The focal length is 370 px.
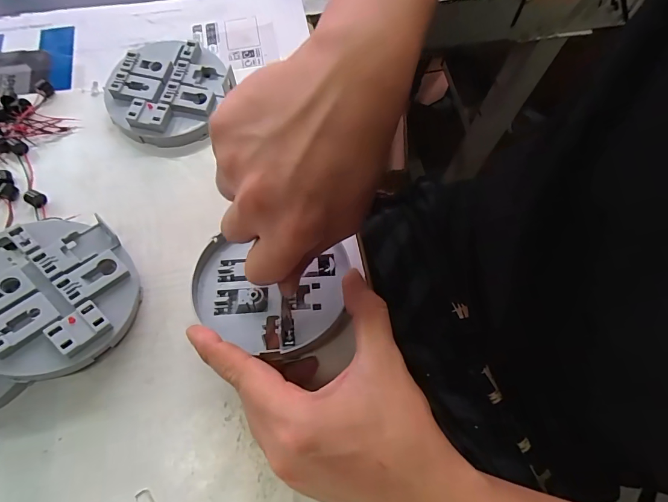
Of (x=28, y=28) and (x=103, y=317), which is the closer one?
(x=103, y=317)

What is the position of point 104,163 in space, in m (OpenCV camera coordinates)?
(-0.191, -0.073, 0.310)

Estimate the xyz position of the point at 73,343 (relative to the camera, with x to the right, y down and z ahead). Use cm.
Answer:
(-15.8, 5.6, 22.7)

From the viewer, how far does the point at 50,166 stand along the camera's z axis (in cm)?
30.7

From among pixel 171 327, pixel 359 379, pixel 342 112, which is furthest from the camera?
pixel 171 327

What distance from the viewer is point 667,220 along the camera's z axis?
328 mm

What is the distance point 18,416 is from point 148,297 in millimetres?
103

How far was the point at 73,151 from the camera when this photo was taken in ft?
1.028

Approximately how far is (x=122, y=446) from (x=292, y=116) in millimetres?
229

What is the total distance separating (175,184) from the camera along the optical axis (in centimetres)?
30.4

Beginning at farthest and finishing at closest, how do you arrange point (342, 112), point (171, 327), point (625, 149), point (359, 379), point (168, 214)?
1. point (625, 149)
2. point (168, 214)
3. point (171, 327)
4. point (359, 379)
5. point (342, 112)

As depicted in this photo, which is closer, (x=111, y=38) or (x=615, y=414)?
(x=615, y=414)

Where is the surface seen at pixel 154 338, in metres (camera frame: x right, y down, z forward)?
(-0.126, 0.061, 0.261)

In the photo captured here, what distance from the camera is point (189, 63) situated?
31.9 cm

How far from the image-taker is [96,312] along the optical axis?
237mm

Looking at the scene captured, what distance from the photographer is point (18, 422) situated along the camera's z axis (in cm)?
23.7

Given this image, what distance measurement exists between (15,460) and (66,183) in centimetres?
19.9

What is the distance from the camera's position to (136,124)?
0.989 feet

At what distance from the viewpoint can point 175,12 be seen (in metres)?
0.370

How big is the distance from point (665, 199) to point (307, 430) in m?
0.367

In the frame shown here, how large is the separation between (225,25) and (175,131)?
142 millimetres

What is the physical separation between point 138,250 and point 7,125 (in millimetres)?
159

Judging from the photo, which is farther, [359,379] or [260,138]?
[359,379]
